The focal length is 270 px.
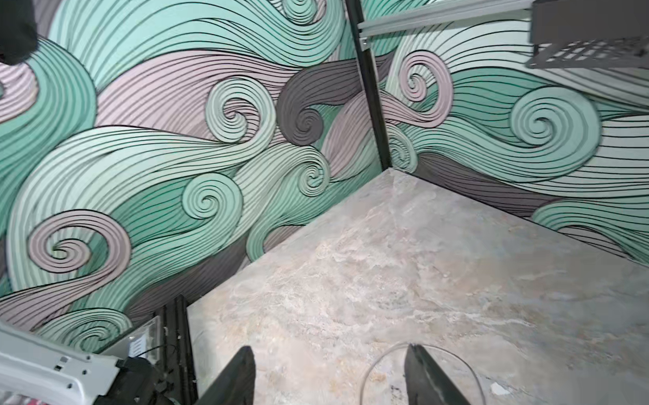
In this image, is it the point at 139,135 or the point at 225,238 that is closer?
the point at 139,135

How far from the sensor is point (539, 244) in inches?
19.63

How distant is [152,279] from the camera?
0.690 m

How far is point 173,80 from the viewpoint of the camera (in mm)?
577

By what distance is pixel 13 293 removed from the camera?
0.565 meters

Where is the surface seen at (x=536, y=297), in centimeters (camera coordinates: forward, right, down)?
(42.9, 35.0, 14.8)

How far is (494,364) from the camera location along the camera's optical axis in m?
0.380

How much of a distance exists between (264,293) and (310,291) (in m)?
0.123

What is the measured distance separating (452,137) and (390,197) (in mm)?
216

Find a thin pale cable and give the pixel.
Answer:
(363, 382)

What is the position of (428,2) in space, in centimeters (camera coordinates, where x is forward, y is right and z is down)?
(53.7, 20.8, -37.6)

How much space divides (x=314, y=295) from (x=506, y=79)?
0.549 m

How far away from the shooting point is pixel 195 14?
22.00 inches

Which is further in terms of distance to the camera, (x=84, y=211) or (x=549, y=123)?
(x=84, y=211)

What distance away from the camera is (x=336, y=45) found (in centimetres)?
72.1

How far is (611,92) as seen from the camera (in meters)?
0.376

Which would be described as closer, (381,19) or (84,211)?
(84,211)

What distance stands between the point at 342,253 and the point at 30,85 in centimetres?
66.6
